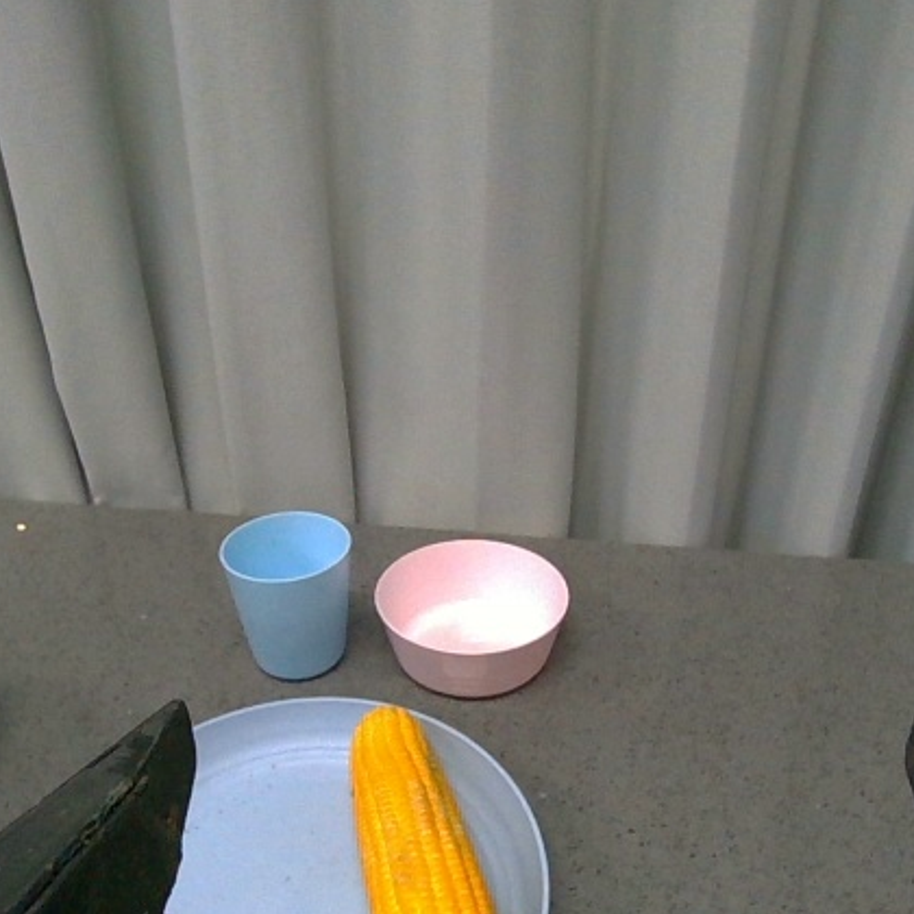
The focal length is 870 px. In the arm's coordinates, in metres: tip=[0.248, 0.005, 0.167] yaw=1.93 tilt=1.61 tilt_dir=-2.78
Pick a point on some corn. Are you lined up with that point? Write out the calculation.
Corn: at (425, 888)
Spot straight below the gripper: below the image
Error right in the image ≈ -0.030 m
Error up in the image ≈ 0.163 m
Image right, in the arm's axes = (cos(yaw), sin(yaw)) = (cos(1.93), sin(1.93)) = (-0.352, 0.936)
Image up, in the arm's axes = (-sin(yaw), cos(yaw)) = (-0.936, -0.352)
Move = error right * image right + error up * image up = -0.030 * (-0.352, 0.936) + 0.163 * (-0.936, -0.352) = (-0.142, -0.085) m
Target = tip + move = (0.248, 0.005) + (-0.142, -0.085) = (0.106, -0.080) m
Distance to move = sqrt((-0.142)^2 + (-0.085)^2) = 0.165 m
Lined up (within 0.02 m)? 0.165 >= 0.02, so no
